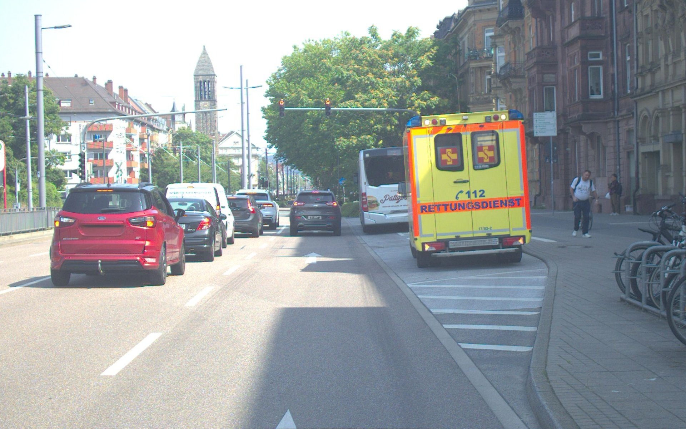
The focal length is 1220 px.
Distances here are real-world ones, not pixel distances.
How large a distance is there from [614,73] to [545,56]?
11.5 meters

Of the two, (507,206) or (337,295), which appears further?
(507,206)

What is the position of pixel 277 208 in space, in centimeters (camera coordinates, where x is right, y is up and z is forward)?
(-254, 4, 4952)

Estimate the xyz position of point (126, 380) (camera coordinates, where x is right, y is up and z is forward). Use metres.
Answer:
(-1.71, -1.35, 9.78)

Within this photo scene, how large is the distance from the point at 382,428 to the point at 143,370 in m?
3.08

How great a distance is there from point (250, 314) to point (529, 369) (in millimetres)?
5394

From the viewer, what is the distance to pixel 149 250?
736 inches

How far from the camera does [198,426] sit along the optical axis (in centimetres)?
794

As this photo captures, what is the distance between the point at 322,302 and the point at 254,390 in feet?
24.0

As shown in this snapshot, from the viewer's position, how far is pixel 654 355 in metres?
10.0

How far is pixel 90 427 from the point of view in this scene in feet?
25.7

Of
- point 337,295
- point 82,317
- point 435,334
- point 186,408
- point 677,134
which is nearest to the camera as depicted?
point 186,408

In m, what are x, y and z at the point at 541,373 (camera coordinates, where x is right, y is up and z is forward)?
(1.52, -1.23, 9.26)

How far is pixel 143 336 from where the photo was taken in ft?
41.6

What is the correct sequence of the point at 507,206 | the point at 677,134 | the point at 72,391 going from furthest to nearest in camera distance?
1. the point at 677,134
2. the point at 507,206
3. the point at 72,391

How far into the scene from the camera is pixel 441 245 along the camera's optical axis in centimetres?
2183

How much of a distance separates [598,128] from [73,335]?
43.9 meters

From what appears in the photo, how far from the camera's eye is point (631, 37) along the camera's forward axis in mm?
52190

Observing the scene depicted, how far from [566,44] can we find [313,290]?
161 feet

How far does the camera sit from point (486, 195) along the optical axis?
2178cm

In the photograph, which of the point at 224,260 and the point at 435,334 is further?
the point at 224,260

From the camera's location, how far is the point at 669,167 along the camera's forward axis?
45.1 m

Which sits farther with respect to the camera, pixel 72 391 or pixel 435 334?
pixel 435 334
